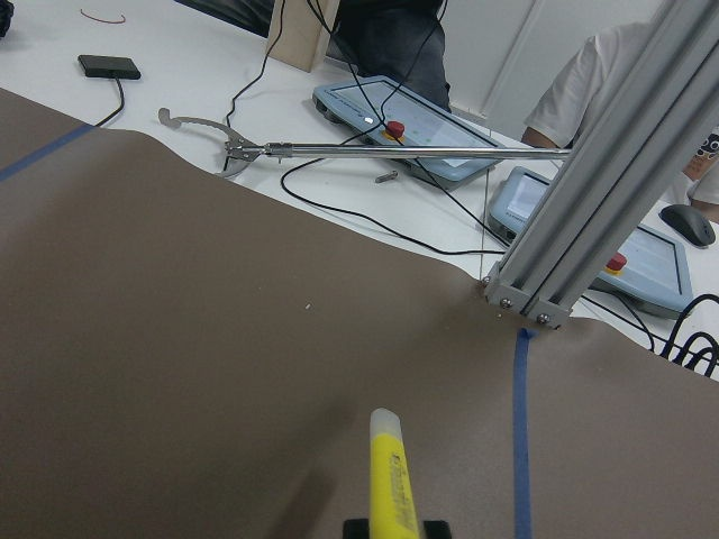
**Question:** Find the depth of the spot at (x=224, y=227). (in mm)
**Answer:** 404 mm

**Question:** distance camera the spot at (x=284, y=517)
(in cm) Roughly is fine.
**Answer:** 25 cm

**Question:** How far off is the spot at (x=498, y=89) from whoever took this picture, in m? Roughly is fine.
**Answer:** 2.21 m

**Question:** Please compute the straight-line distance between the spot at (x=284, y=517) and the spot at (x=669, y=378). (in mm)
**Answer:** 349 mm

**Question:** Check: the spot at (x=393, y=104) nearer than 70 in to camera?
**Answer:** yes

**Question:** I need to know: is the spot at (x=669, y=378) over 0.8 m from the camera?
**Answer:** no

